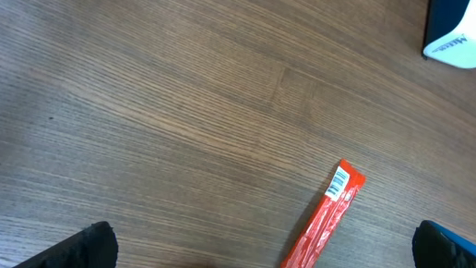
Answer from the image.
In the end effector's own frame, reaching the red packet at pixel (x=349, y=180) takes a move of 85 millimetres right, 110 millimetres down and 186 millimetres forward.
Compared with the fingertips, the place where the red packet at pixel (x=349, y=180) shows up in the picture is higher.
